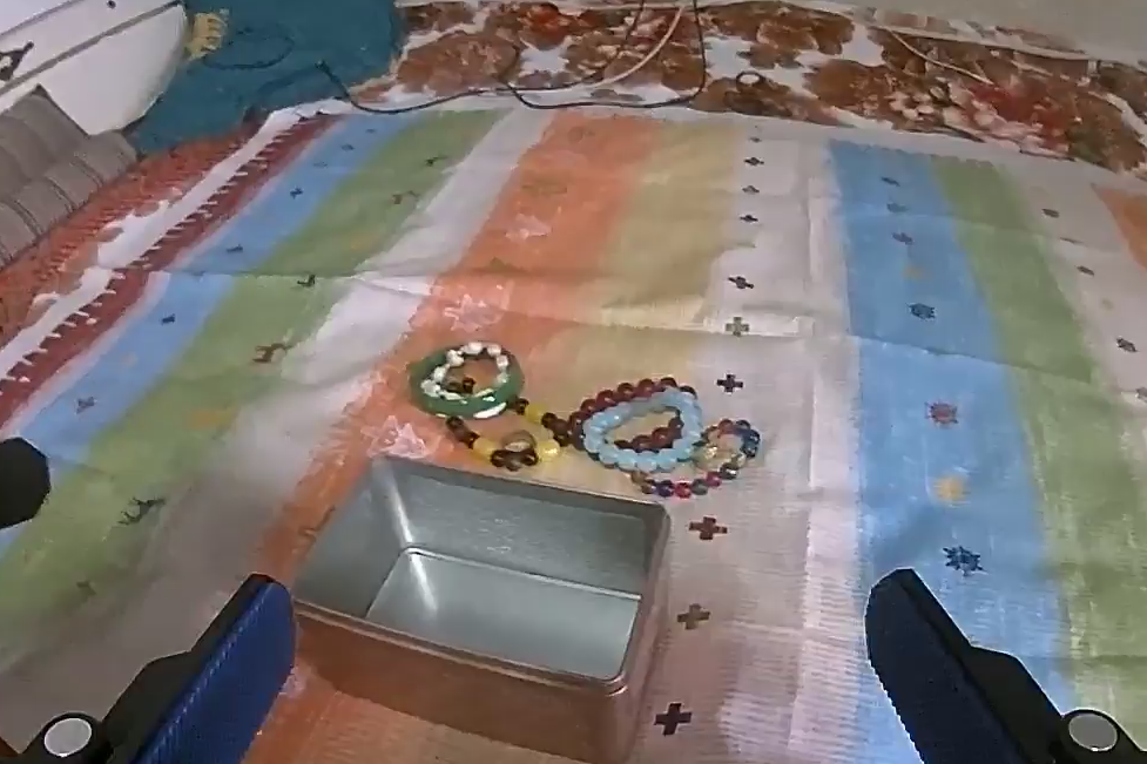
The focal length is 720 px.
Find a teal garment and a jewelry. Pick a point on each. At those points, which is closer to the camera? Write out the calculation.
Teal garment: pixel (291, 17), depth ≈ 97.3 cm
Jewelry: pixel (442, 392), depth ≈ 45.0 cm
Compare the depths: 45.0 < 97.3
Closer: jewelry
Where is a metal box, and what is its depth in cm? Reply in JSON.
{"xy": [487, 604], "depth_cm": 33.6}
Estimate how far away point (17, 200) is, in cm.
67.5
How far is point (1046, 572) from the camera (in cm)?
33.3
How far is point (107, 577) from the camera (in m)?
0.336
